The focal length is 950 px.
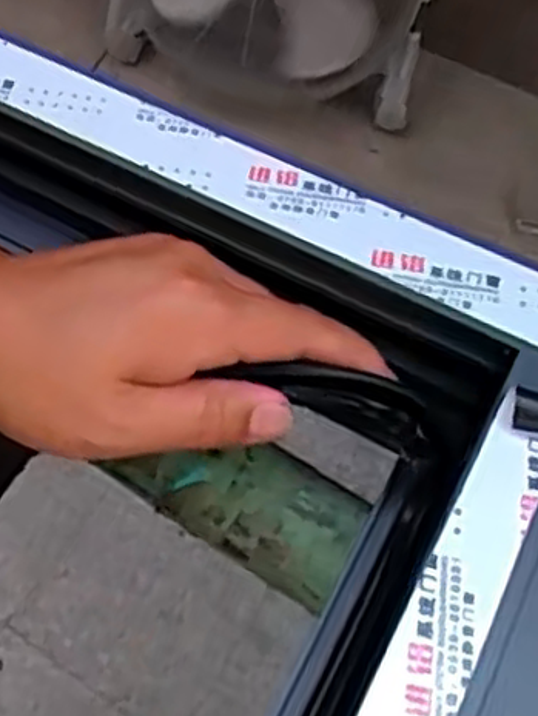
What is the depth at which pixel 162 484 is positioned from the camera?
15.75 inches

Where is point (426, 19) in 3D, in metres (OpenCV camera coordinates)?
(0.335, -0.719, 1.997)

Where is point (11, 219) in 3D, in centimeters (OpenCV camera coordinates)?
(-12.7, -6.8, 45.7)

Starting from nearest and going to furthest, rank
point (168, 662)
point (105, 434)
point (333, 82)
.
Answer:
point (105, 434) → point (168, 662) → point (333, 82)

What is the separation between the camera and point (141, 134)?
38.5 cm

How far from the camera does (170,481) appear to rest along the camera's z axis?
0.40 meters

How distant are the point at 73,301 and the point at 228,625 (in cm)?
113.8

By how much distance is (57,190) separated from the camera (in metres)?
0.42

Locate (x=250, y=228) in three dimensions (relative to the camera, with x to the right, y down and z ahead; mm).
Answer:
(-7, -50, 367)

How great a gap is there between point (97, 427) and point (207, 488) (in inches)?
2.83

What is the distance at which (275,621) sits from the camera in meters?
1.39

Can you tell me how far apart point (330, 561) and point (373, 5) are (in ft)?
4.35

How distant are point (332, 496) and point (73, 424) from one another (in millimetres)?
115

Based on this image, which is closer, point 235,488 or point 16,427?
point 16,427

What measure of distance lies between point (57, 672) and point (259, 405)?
1.14 m

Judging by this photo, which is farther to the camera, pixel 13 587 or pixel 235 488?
pixel 13 587

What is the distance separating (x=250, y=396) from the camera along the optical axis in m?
0.36

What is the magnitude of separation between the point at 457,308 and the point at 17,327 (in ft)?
0.52

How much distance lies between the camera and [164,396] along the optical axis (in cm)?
34.5

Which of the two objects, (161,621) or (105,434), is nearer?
(105,434)

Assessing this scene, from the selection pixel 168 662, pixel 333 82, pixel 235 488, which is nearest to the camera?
pixel 235 488

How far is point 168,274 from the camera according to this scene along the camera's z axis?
1.143 ft

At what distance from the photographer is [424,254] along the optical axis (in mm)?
361
